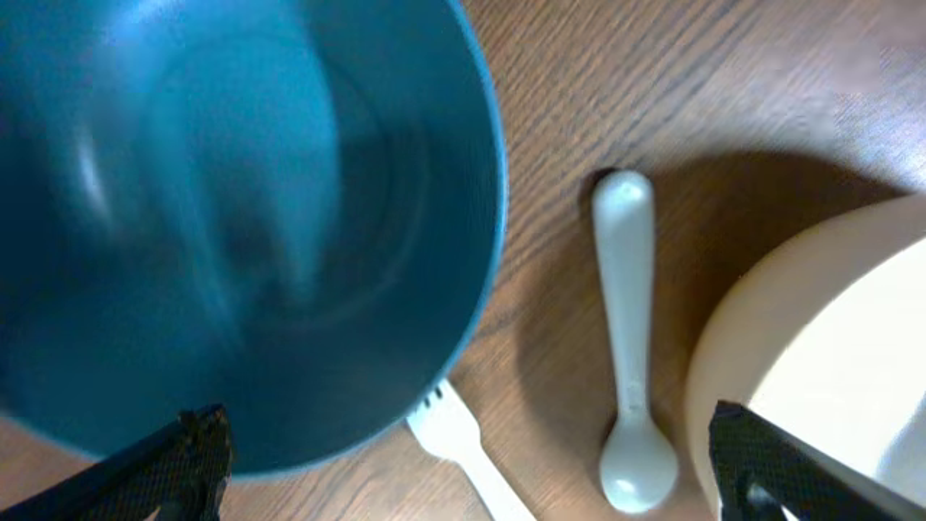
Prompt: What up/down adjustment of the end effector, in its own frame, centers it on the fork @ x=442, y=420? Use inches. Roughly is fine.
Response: 3 inches down.

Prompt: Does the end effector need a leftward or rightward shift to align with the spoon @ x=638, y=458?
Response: Right.

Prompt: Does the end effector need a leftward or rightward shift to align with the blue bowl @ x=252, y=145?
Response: Left.

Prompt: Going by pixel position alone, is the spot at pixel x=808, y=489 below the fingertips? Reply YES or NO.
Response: YES.

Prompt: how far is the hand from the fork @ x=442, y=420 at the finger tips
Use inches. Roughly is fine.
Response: Approx. 4 inches.

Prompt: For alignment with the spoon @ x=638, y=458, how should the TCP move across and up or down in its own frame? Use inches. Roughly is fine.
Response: 3 inches right, 4 inches down.

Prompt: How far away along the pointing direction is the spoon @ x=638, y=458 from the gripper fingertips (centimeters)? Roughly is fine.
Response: Approx. 8 centimeters.

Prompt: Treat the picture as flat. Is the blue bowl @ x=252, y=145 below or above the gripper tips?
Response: Above.

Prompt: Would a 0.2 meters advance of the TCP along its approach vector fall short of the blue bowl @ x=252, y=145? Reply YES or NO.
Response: NO.

